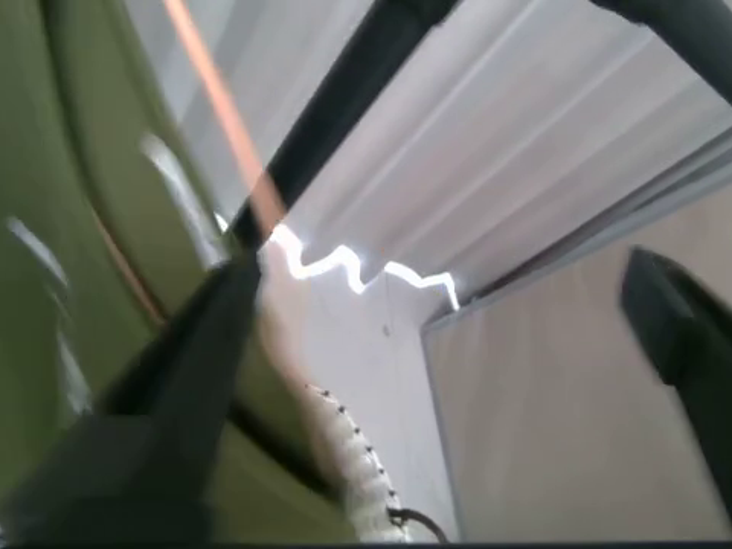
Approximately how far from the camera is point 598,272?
4.001ft

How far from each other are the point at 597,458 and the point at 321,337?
0.79 metres

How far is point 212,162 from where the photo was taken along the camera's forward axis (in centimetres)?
111.8

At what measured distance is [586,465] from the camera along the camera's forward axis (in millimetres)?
1119

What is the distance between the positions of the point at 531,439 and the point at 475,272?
60.6cm

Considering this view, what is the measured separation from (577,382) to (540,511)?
0.33m

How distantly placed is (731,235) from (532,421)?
64.7 cm

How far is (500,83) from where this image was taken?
0.97 meters

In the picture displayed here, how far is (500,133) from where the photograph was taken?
1.10 meters

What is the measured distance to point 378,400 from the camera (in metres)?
1.45

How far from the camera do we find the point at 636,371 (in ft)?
3.52

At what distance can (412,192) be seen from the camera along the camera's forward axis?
1.28 m

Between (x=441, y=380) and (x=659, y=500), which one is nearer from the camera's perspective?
(x=659, y=500)

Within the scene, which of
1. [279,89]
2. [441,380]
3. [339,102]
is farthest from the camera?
[441,380]

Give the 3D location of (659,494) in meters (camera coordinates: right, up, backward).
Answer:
(0.617, -0.465, -0.980)

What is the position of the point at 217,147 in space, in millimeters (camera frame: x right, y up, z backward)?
(-316, 272, -1074)

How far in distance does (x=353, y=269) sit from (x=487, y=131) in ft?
2.27

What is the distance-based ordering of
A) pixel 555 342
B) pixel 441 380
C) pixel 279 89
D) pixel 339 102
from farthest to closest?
pixel 441 380 → pixel 555 342 → pixel 279 89 → pixel 339 102

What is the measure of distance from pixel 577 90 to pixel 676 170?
0.36m

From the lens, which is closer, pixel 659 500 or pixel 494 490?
pixel 659 500

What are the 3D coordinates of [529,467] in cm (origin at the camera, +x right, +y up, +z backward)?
(42.4, -50.0, -124.2)

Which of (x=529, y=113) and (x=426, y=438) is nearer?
(x=529, y=113)

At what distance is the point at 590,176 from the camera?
1.24 metres
